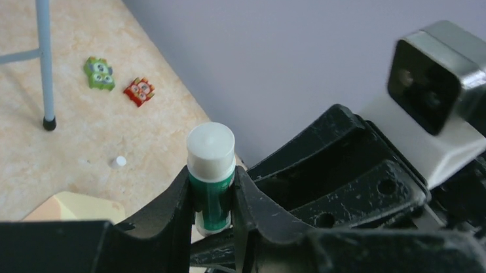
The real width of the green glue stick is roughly 0.018 m.
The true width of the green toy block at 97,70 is 0.050 m.
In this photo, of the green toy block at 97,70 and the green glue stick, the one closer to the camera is the green glue stick.
